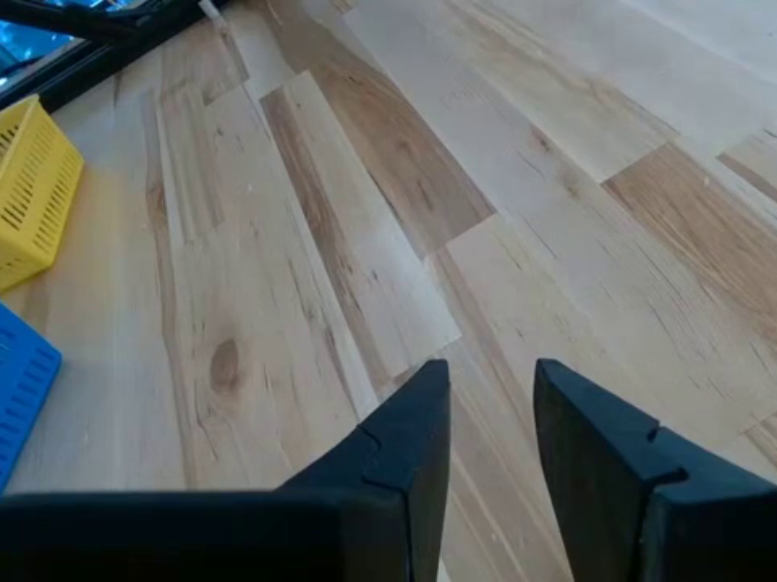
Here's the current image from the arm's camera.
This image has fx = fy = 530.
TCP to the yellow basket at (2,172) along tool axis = 26cm
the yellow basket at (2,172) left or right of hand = Left
